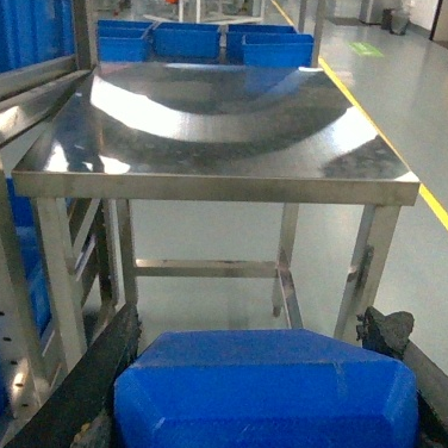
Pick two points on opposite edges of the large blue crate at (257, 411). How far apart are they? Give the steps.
Real size ~ 4.3 cm
Edge pixels: (114, 411), (416, 411)
Apparent size = 416 - 114 = 302 px
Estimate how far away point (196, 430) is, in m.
0.062
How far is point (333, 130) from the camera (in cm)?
83.6
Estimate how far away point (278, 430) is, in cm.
6.2
